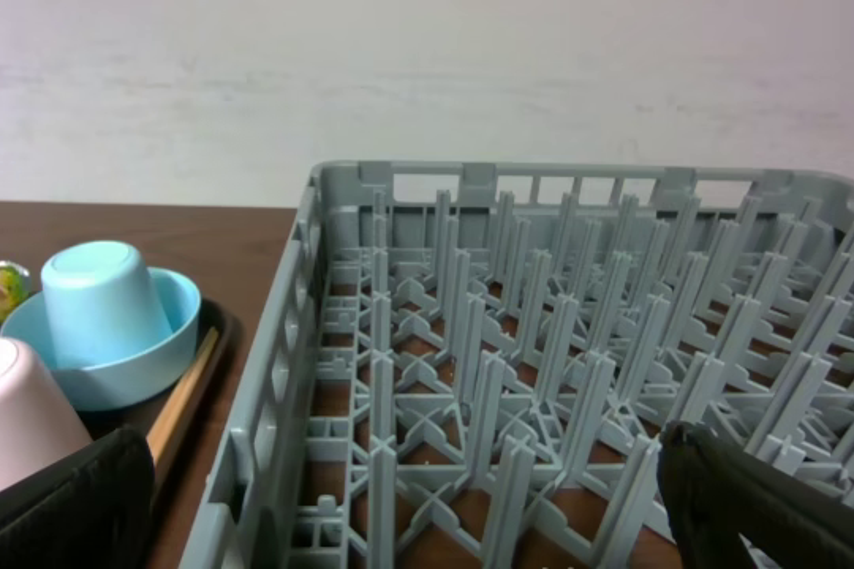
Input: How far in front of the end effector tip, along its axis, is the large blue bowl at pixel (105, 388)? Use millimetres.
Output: Roughly 179 mm.
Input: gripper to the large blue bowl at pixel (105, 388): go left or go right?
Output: Left for the large blue bowl at pixel (105, 388).
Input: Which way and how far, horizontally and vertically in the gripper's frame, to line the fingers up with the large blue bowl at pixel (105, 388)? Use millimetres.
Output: You'd move 174 mm to the left and 114 mm down.
